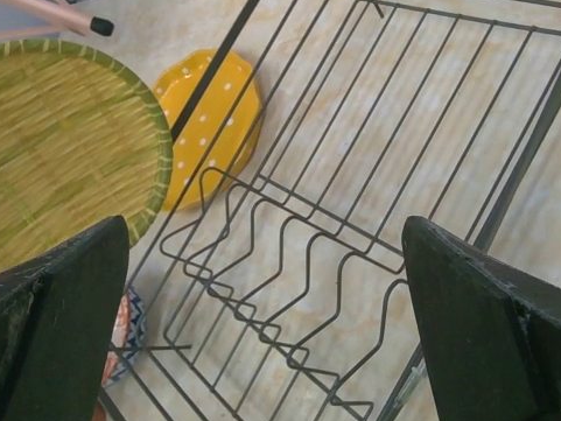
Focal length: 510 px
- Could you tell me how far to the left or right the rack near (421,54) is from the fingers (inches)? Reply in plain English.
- The TCP must translate sideways to align with the rack near (421,54), by 5.1 in right.
